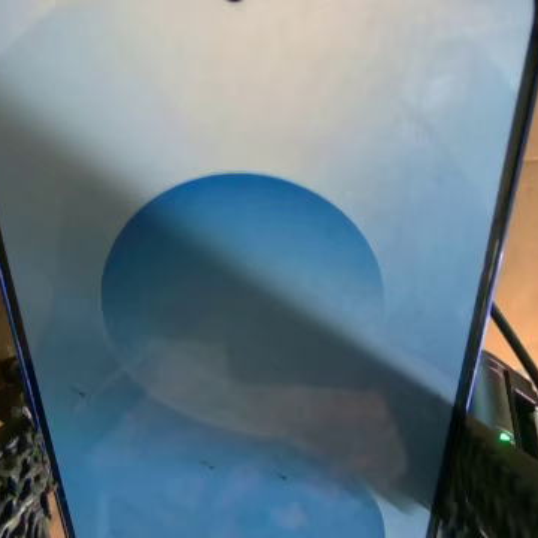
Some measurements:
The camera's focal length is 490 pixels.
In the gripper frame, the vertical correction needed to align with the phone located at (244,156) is 5.6 cm up.
